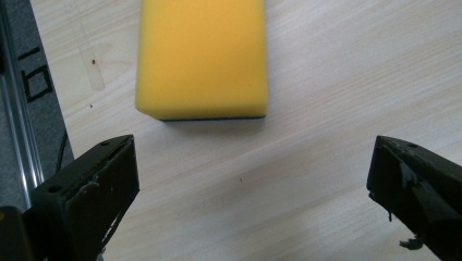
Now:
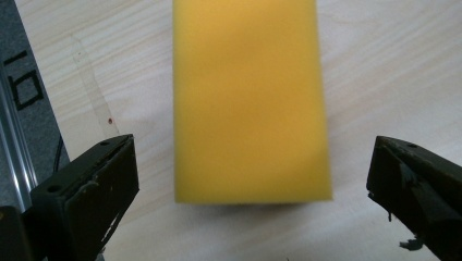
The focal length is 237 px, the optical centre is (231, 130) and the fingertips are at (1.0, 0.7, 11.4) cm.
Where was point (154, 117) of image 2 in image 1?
[130, 57]
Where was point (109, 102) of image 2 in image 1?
[93, 47]
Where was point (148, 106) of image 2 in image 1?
[126, 48]
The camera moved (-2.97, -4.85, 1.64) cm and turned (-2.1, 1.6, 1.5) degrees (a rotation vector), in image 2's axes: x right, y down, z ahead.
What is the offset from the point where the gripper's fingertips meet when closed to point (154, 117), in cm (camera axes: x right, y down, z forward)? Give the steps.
Match in image 1: (130, 57)
Lens distortion: small
Without the rotation = (130, 57) rotated by (2.1, -1.6, -1.5) degrees = (119, 49)
Parallax in y = 49 - 117 = -68 px
Pixels from centre = 49 - 130 = -81 px
Depth = (focal length × move down - pixels from centre × move ahead) / parallax = (237 × (-4.85) - (-81) × 1.64) / (-68) = (-1149.45 - (-132.84)) / (-68) = -1016.61 / (-68) = 15.0 cm
Right of the camera = (x - centre x) × depth / focal length = (154 - 231) × 15.0 / 237 = -4.9 cm
Down from the camera = (y - centre y) × depth / focal length = (117 - 130) × 15.0 / 237 = -0.8 cm
From the fingertips = (right, down, depth) - fingertips = (-4.9, -0.8, 15.0) - (1.0, 0.7, 11.4) = (-5.9, -1.5, 3.6) cm
Between the fingers? no
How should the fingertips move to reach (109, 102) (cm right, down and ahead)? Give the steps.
Match in image 1: (93, 47)
Lens distortion: small
Without the rotation = (93, 47) rotated by (2.1, -1.6, -1.5) degrees = (80, 39)
Parallax in y = 39 - 102 = -63 px
Pixels from centre = 39 - 130 = -91 px
Depth = (focal length × move down - pixels from centre × move ahead) / parallax = (237 × (-4.85) - (-91) × 1.64) / (-63) = (-1149.45 - (-149.24)) / (-63) = -1000.21 / (-63) = 15.9 cm
Right of the camera = (x - centre x) × depth / focal length = (109 - 231) × 15.9 / 237 = -8.2 cm
Down from the camera = (y - centre y) × depth / focal length = (102 - 130) × 15.9 / 237 = -1.9 cm
From the fingertips = (right, down, depth) - fingertips = (-8.2, -1.9, 15.9) - (1.0, 0.7, 11.4) = (-9.2, -2.6, 4.5) cm
Between the fingers? no
